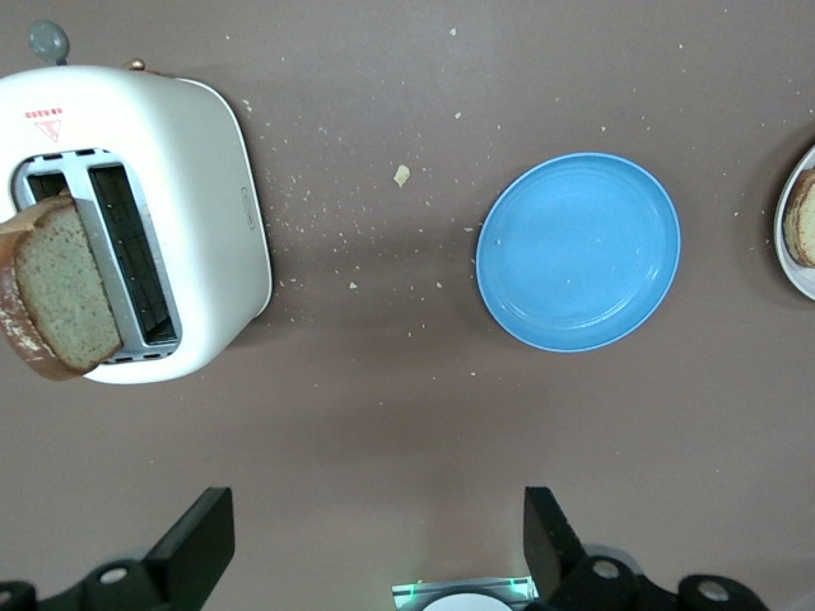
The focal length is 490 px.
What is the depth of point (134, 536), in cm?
62.8
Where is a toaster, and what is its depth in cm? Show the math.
Pixel: (145, 147)
Opposite edges: (97, 67), (166, 379)
Size in pixels = sqrt((166 - 97)^2 + (379 - 67)^2) = 320 px
Actual size: about 21.4 cm
Depth = focal length * actual size / size in pixels = 490 * 21.4 / 320 = 32.8 cm
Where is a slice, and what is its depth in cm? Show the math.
Pixel: (57, 321)
Opposite edges: (20, 213), (75, 376)
Size in pixels = sqrt((75 - 20)^2 + (376 - 213)^2) = 172 px
Actual size: about 10.4 cm
Depth = focal length * actual size / size in pixels = 490 * 10.4 / 172 = 29.6 cm
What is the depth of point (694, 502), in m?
0.607
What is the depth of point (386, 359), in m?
0.541
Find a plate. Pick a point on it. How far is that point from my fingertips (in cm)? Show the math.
Where the fingertips would meet: at (381, 497), depth: about 16.4 cm
Plate: at (578, 251), depth: about 49.5 cm
Ahead = object depth - fingertip depth = 49.5 - 16.4 = 33.1 cm
Right of the fingertips: about 17.8 cm
Down from the fingertips: about -12.2 cm
Straight-line distance = sqrt(ahead^2 + right^2 + down^2) = sqrt(33.1^2 + 17.8^2 + (-12.2)^2) = 39.5 cm
